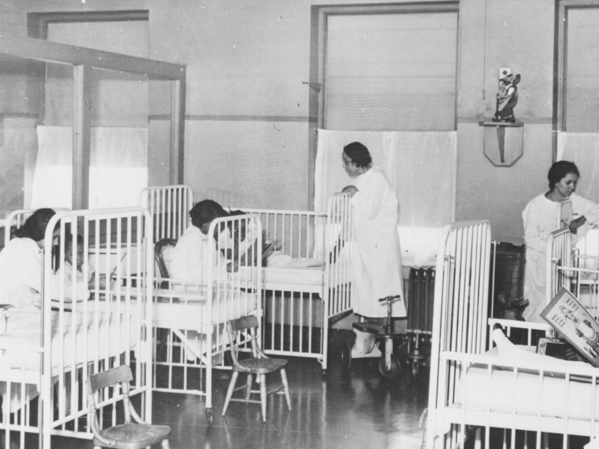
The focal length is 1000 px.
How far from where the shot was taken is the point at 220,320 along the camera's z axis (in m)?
6.48

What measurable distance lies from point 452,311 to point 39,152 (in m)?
4.66

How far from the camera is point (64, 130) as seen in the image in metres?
8.09

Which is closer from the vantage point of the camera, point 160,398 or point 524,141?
point 160,398

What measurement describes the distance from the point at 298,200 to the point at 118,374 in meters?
4.95

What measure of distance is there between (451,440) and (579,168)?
190 inches

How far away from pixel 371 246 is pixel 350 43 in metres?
2.31

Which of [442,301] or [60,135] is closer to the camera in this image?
[442,301]

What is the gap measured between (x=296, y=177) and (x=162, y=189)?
1369mm

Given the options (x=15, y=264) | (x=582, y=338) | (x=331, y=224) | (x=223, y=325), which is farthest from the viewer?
(x=331, y=224)

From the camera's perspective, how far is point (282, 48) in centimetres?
950

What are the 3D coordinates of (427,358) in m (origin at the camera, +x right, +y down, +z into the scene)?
(1.05, 1.10, 8.11)

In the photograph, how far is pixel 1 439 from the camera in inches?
230

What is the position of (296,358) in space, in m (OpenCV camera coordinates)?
(-0.03, 1.17, 8.64)

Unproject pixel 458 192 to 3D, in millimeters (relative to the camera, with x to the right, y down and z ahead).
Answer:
(1437, -292, 9017)

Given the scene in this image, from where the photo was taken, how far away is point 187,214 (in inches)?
362

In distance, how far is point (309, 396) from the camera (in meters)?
7.06

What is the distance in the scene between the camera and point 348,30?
31.0 ft

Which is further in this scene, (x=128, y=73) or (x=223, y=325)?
(x=128, y=73)

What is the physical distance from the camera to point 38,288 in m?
5.65

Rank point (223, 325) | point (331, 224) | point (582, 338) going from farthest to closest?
1. point (331, 224)
2. point (223, 325)
3. point (582, 338)

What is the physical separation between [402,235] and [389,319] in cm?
158

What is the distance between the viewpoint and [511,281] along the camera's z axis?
26.9 ft
